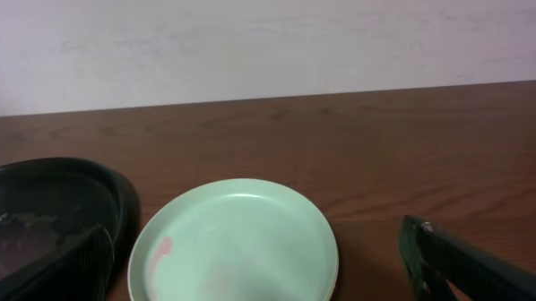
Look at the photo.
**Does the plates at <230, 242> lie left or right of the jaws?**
left

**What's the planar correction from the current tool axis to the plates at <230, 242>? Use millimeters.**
left by 17 mm, down by 149 mm

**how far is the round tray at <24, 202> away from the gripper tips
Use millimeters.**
424 mm

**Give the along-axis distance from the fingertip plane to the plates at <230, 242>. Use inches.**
6.1 in

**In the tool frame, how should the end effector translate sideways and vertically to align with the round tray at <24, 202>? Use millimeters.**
left by 302 mm, down by 169 mm

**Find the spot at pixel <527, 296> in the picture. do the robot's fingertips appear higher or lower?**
higher

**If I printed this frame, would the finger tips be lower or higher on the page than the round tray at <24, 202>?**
lower

